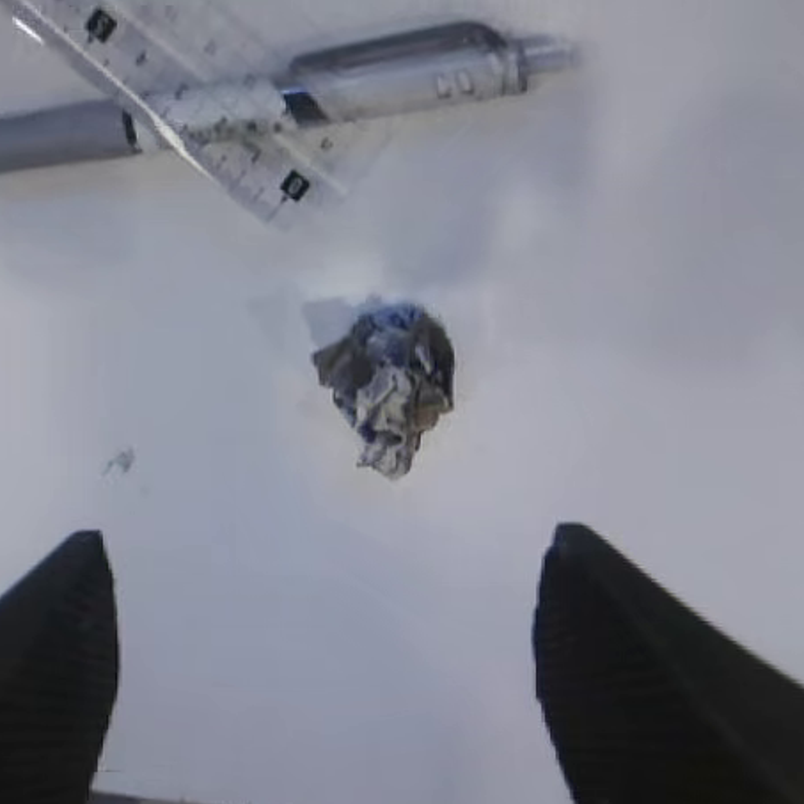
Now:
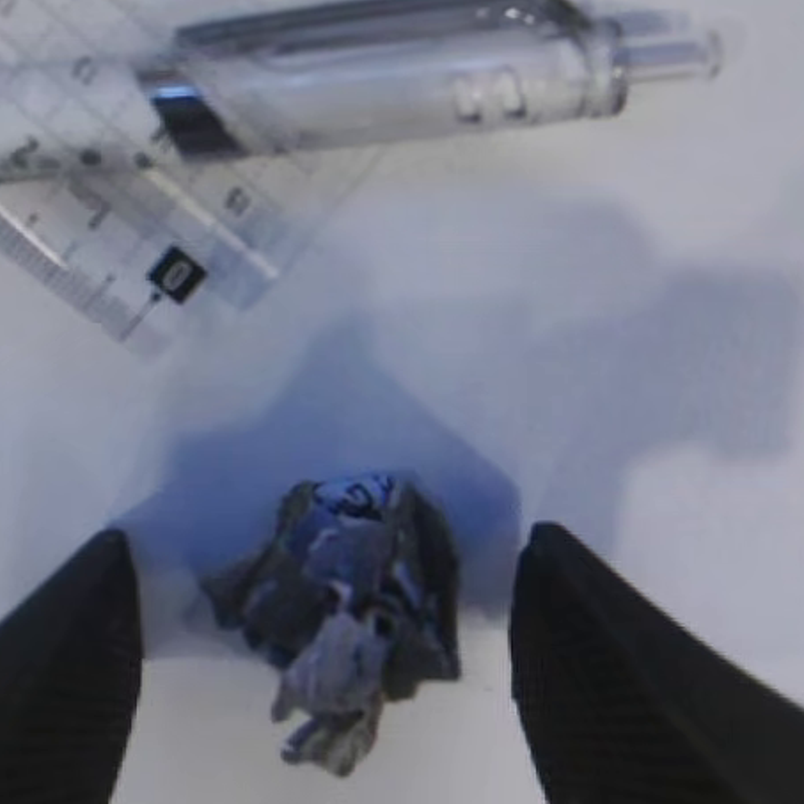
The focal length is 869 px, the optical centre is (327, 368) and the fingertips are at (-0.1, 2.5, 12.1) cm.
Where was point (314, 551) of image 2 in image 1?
[371, 342]
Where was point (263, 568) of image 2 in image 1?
[344, 349]
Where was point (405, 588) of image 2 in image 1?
[422, 361]
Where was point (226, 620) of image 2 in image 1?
[324, 378]
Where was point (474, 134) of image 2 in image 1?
[449, 105]
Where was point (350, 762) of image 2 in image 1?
[395, 467]
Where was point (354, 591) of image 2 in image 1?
[393, 361]
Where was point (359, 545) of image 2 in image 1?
[397, 343]
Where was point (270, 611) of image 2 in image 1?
[347, 371]
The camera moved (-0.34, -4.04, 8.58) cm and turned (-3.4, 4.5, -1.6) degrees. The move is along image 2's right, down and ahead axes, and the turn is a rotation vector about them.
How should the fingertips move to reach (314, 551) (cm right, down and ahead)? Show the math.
Same point in image 1: (371, 342)
Lens distortion: small
Without the rotation = (371, 342) rotated by (3.4, -4.5, 1.6) degrees = (304, 291)
Parallax in y = 291 - 551 = -260 px
Pixels from centre = 291 - 368 = -77 px
Depth = (focal length * move down - pixels from centre * move ahead) / parallax = (869 * (-4.04) - (-77) * 8.58) / (-260) = (-3510.76 - (-660.66)) / (-260) = -2850.1 / (-260) = 11.0 cm
Right of the camera = (x - centre x) * depth / focal length = (314 - 327) * 11.0 / 869 = -0.2 cm
Down from the camera = (y - centre y) * depth / focal length = (551 - 368) * 11.0 / 869 = 2.3 cm
Offset = (right, down, depth) - fingertips = (-0.2, 2.3, 11.0) - (-0.1, 2.5, 12.1) = (-0.1, -0.2, -1.1) cm
Is that point where the fingertips would close? yes
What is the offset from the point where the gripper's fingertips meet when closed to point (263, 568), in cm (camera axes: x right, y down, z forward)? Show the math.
Same point in image 1: (344, 349)
Lens distortion: small
Without the rotation = (344, 349) rotated by (3.4, -4.5, 1.6) degrees = (277, 297)
Parallax in y = 297 - 568 = -271 px
Pixels from centre = 297 - 368 = -71 px
Depth = (focal length * move down - pixels from centre * move ahead) / parallax = (869 * (-4.04) - (-71) * 8.58) / (-271) = (-3510.76 - (-609.18)) / (-271) = -2901.58 / (-271) = 10.7 cm
Right of the camera = (x - centre x) * depth / focal length = (263 - 327) * 10.7 / 869 = -0.8 cm
Down from the camera = (y - centre y) * depth / focal length = (568 - 368) * 10.7 / 869 = 2.5 cm
Offset = (right, down, depth) - fingertips = (-0.8, 2.5, 10.7) - (-0.1, 2.5, 12.1) = (-0.7, 0.0, -1.4) cm
Is that point where the fingertips would close? yes
